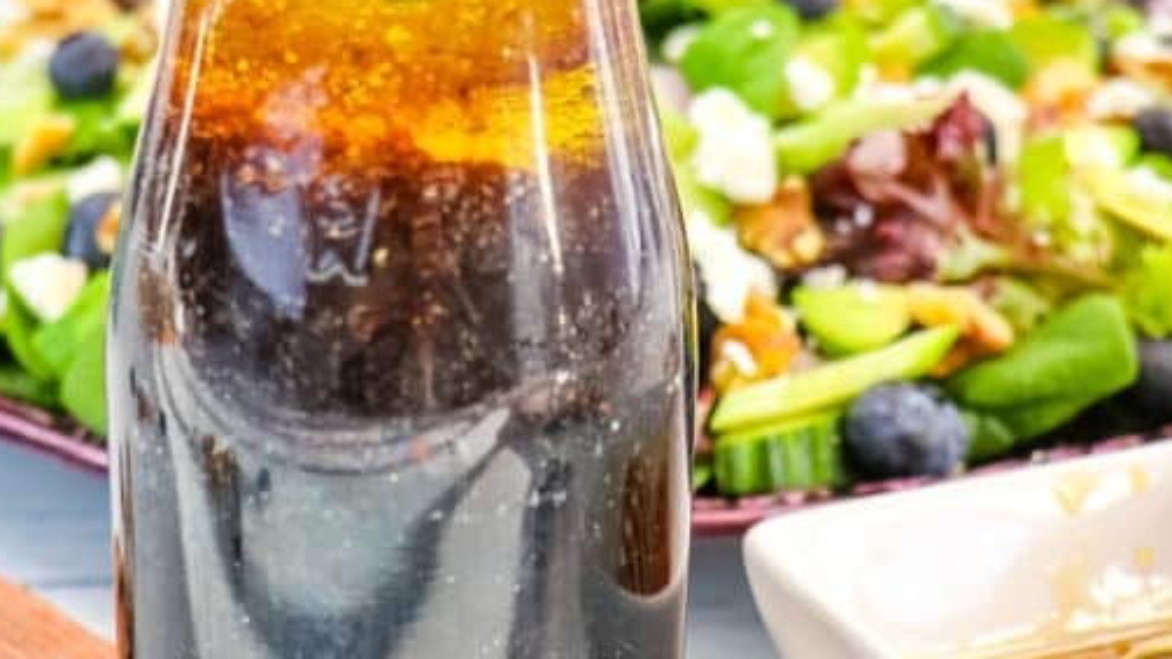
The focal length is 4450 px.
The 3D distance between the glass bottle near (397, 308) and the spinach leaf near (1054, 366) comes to 192 millimeters.
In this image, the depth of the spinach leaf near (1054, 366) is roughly 626 millimeters.
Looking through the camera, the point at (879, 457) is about 613 millimeters away.
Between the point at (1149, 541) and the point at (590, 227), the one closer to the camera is the point at (590, 227).
